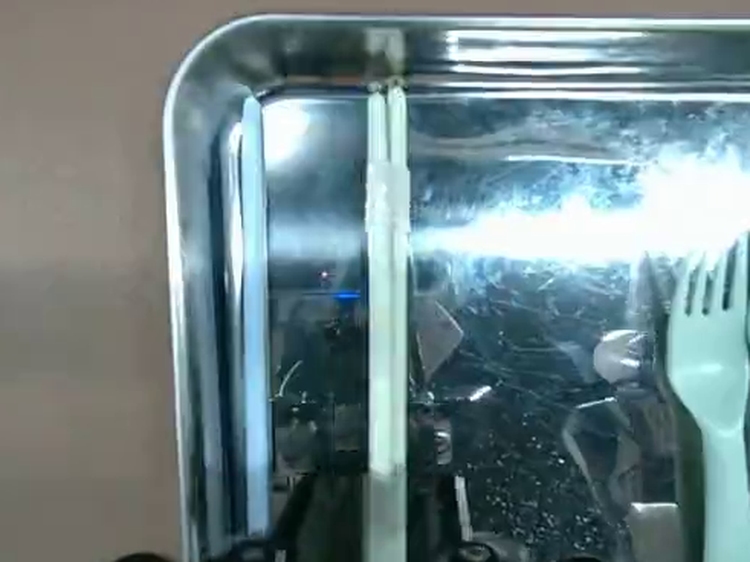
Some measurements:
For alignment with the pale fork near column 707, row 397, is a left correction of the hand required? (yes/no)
No.
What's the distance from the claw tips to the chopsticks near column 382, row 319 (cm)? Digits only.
5.0
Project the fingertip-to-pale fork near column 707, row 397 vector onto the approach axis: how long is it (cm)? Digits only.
2.6
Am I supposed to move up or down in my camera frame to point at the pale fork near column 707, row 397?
up
